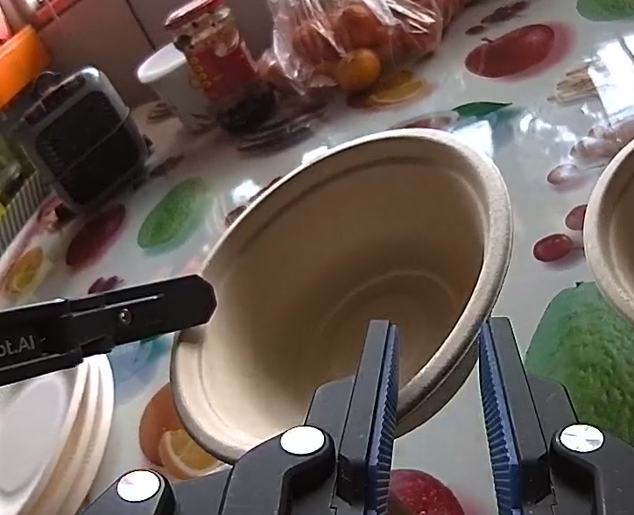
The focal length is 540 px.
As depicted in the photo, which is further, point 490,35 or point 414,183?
point 490,35

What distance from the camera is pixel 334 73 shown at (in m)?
0.472

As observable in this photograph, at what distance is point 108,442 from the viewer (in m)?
0.311

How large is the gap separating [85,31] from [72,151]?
1.251ft

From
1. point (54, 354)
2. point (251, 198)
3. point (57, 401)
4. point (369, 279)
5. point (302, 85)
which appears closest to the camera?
point (54, 354)

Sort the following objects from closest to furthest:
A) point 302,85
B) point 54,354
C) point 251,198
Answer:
point 54,354 < point 251,198 < point 302,85

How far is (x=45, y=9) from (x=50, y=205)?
369mm

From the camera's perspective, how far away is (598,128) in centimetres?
29.2

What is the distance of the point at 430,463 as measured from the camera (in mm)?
211

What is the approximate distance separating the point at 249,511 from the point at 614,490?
0.164 ft

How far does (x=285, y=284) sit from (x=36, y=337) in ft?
0.358

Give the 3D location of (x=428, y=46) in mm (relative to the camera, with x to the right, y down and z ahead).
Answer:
(98, -193, 460)

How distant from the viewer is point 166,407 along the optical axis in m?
0.309

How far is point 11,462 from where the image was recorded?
32.1 centimetres

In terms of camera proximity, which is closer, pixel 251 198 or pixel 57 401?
pixel 57 401

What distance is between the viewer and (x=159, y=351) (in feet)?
1.140

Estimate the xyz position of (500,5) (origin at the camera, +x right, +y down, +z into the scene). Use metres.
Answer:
(0.182, -0.258, 0.486)

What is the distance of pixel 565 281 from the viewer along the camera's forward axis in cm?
23.6

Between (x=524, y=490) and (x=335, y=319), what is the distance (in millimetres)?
147

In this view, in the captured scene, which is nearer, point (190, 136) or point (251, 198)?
point (251, 198)

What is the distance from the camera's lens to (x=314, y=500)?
75 mm

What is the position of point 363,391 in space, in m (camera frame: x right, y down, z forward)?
(0.008, 0.025, 0.097)

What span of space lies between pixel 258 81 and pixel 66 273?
0.272 meters
